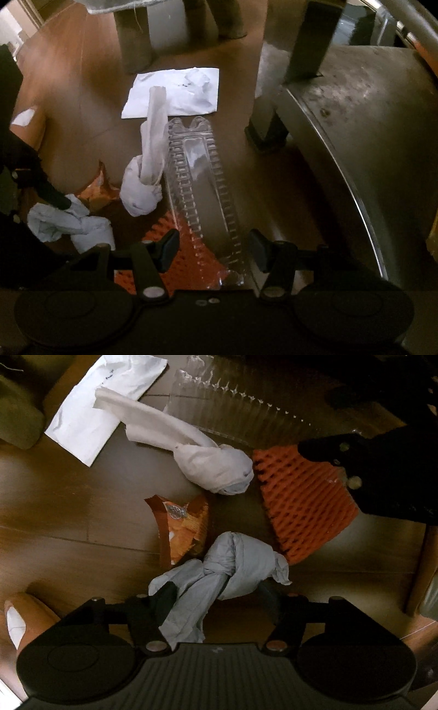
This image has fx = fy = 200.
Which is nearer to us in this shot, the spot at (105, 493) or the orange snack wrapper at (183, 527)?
the orange snack wrapper at (183, 527)

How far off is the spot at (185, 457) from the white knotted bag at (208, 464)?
0.6 inches

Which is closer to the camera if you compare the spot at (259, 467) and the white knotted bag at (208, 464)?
the white knotted bag at (208, 464)

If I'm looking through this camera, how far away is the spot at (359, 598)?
8.1 inches

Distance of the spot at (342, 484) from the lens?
6.4 inches

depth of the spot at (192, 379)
5.6 inches

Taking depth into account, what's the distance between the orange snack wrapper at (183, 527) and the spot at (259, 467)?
3.1 inches

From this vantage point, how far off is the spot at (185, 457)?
4.8 inches

